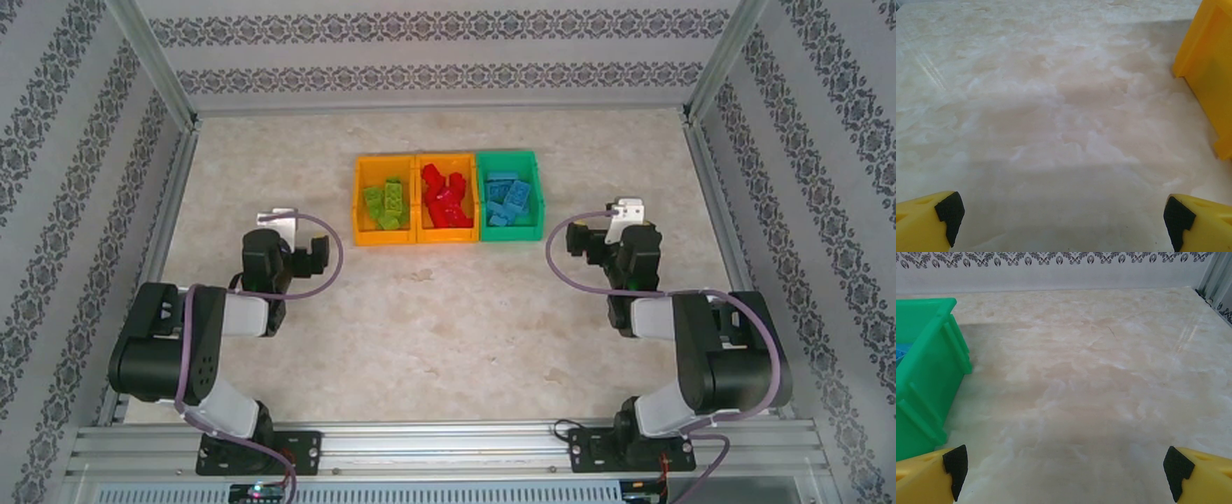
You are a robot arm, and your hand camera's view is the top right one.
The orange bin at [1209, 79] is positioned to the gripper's right.
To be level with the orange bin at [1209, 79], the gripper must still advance 0.101m.
